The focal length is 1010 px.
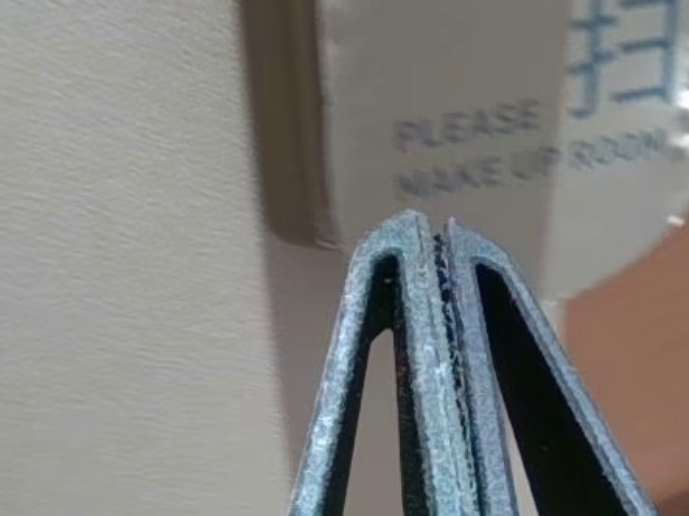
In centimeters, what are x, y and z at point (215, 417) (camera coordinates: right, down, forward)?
(-3.5, 4.4, 27.5)

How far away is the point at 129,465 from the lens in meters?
0.267

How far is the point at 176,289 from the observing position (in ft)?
0.837

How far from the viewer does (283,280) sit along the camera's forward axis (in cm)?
27.1

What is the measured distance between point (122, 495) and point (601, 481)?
0.203 meters

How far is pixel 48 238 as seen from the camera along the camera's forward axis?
23.3 cm

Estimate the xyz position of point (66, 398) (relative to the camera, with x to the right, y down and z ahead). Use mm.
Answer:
(-69, 35, 250)

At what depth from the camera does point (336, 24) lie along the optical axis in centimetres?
19.4

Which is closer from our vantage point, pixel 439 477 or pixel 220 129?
pixel 439 477

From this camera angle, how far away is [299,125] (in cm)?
24.2

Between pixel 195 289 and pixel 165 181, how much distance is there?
0.031m

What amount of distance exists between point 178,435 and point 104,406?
2.4 cm

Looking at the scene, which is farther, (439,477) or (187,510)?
(187,510)

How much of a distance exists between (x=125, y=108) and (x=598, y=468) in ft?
0.550

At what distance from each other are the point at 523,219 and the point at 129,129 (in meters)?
0.092

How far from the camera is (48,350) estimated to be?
9.58 inches

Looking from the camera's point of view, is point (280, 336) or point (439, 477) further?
point (280, 336)

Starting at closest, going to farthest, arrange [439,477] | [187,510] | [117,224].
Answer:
[439,477]
[117,224]
[187,510]

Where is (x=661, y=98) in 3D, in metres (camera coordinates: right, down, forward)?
(0.070, -0.035, 0.226)

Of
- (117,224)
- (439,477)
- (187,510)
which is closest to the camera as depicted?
(439,477)

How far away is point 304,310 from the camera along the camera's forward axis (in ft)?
0.912

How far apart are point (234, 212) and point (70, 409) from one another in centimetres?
6.4

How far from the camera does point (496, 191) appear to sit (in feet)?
0.727
